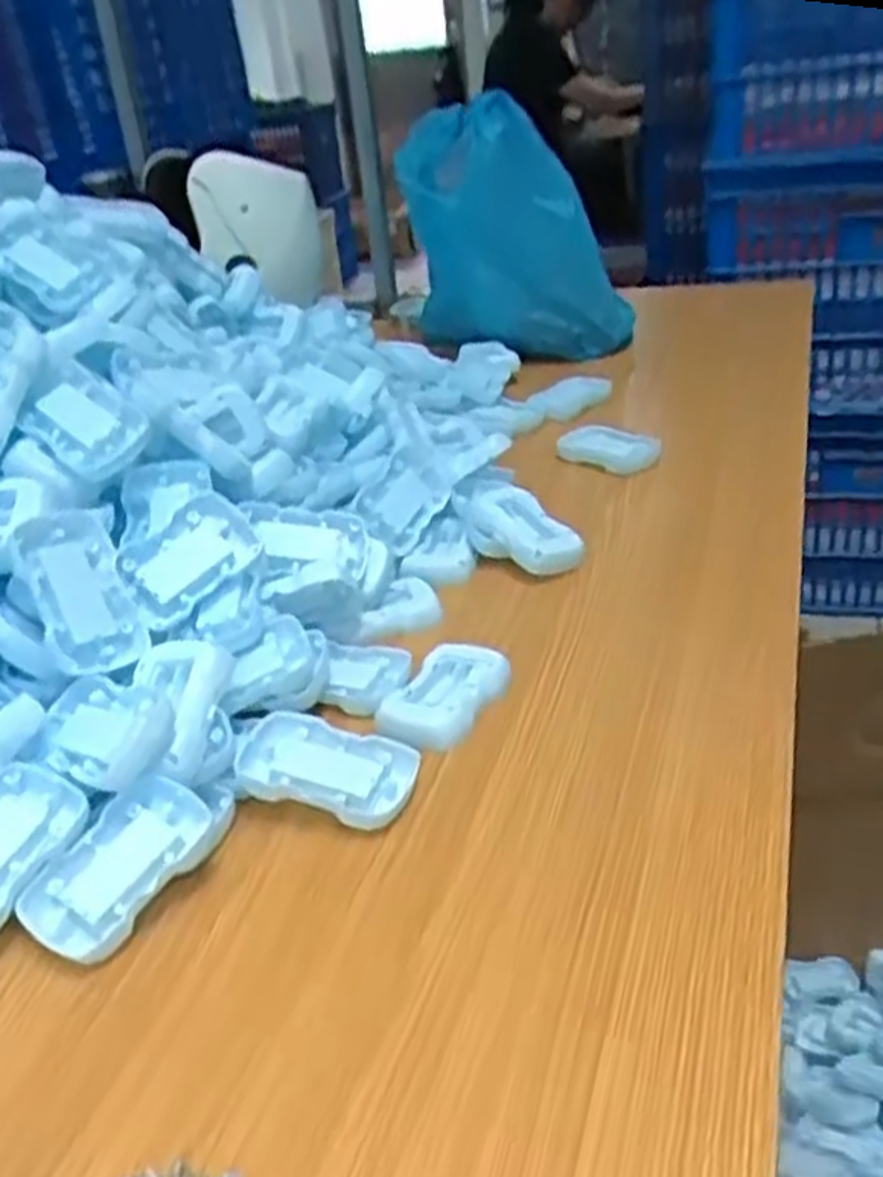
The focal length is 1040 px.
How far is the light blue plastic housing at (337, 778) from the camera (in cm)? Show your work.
Opposite edges: (239, 743), (410, 796)
True size: about 9.5 cm
Apparent size = sqrt((410 - 239)^2 + (796 - 743)^2) = 179 px
Distance = focal length * true size / apparent size = 1040 * 9.5 / 179 = 55.2 cm
